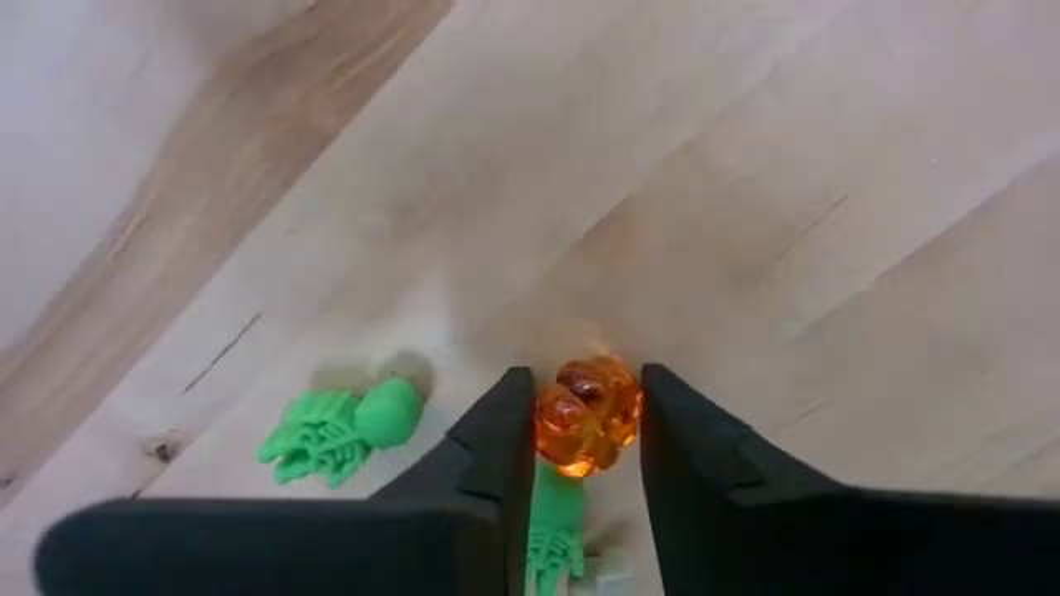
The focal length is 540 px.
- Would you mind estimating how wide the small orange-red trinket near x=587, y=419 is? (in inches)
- ~0.9 inches
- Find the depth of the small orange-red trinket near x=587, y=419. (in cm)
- ~9.8 centimetres
